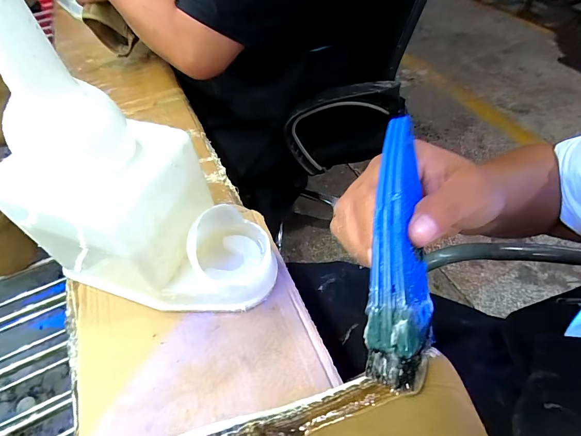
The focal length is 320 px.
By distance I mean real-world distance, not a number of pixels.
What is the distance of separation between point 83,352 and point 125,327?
4.5 cm

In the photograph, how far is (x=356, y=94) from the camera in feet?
2.433

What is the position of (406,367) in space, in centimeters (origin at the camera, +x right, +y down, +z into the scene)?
(5.6, 7.1, 15.3)

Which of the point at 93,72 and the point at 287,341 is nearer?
the point at 287,341

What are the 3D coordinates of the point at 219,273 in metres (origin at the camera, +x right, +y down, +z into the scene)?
(-0.079, 0.061, 0.354)

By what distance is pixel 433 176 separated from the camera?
19.4 cm

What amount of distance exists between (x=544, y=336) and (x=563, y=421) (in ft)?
0.248

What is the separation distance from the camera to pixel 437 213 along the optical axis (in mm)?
168

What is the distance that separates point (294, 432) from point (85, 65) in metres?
0.869

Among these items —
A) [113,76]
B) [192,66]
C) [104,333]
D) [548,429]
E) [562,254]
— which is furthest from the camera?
[113,76]

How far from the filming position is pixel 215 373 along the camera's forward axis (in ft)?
1.058

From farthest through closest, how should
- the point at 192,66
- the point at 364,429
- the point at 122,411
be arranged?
the point at 192,66, the point at 122,411, the point at 364,429

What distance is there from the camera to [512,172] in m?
0.286

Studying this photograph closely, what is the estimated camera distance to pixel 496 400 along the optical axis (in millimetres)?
330

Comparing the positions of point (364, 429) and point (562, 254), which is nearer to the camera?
point (364, 429)

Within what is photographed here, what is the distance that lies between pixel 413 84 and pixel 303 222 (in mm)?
1393

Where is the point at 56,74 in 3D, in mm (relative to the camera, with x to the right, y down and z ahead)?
(-174, -106, 237)

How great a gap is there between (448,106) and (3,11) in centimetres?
210.6

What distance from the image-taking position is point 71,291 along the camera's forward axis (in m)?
0.387

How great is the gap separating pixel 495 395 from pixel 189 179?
0.393 meters

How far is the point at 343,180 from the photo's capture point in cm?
149.4

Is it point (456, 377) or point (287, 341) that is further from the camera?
point (287, 341)

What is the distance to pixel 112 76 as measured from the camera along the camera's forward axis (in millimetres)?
698
